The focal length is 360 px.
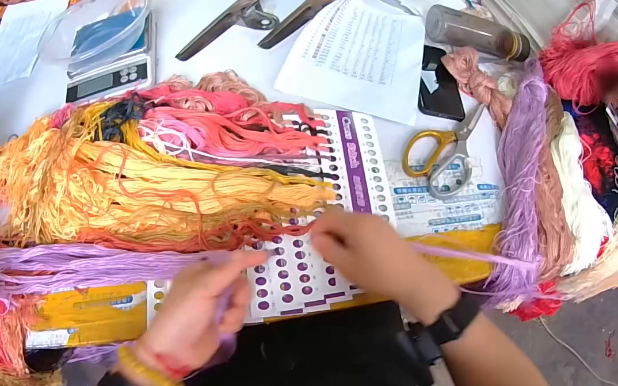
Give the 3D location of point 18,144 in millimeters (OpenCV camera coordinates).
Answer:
(-439, -97, 408)

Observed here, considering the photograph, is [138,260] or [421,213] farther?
[421,213]

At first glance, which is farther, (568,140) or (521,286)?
(568,140)

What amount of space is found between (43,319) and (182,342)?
0.24 meters

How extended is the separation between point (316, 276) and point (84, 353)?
1.331ft

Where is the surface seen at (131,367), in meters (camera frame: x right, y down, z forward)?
(-0.138, 0.133, 0.226)

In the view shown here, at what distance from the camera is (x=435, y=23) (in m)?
0.56

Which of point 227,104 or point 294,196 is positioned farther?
point 227,104

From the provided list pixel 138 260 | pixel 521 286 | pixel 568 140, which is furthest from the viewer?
pixel 568 140

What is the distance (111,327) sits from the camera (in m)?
0.33

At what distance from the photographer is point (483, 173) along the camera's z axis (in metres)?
0.49

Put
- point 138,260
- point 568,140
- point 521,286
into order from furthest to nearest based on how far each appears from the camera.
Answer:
point 568,140, point 521,286, point 138,260

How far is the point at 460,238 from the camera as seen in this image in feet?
1.39

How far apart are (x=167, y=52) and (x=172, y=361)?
1.603 feet

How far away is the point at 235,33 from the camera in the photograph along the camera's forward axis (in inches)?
21.94

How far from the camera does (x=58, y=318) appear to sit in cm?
32.9

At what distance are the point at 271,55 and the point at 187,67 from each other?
5.23 inches

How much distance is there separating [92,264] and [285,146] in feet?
0.91

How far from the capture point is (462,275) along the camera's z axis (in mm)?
399

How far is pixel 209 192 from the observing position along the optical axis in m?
0.39

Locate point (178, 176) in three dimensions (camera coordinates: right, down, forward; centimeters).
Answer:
(-14.7, -2.1, 38.6)

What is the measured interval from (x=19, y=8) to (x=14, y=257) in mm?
714

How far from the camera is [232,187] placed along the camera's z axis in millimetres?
394
